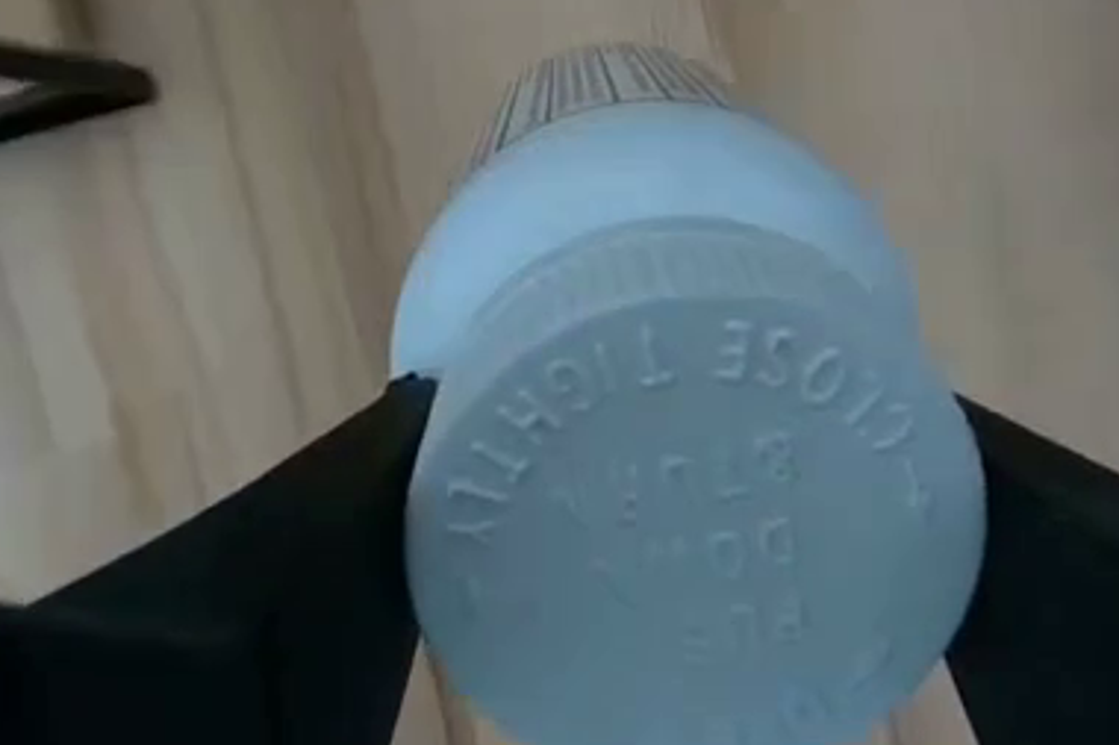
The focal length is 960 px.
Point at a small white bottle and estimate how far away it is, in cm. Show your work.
Location: (696, 507)
Endpoints: (428, 433), (950, 394)
Size in pixels = sqrt((950 - 428)**2 + (433 - 394)**2) = 523 px
Actual size ~ 4.2 cm
Depth = focal length * actual size / size in pixels = 960 * 4.2 / 523 = 7.7 cm
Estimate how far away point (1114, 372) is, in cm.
30.3
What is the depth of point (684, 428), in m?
0.076
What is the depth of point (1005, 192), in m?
0.301
